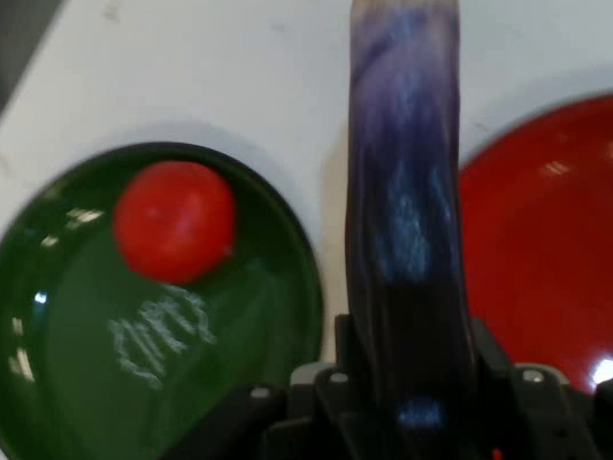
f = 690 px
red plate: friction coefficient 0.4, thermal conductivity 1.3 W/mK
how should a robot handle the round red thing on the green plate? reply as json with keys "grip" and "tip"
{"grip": "gentle", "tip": "close slowly around its sides and don't squeeze, as it may be soft and could roll"}
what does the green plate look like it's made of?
glossy plastic or glazed ceramic
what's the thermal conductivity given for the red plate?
1.3 W/mK
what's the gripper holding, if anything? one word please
eggplant
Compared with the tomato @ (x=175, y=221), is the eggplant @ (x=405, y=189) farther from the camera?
no
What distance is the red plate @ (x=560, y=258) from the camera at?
394 mm
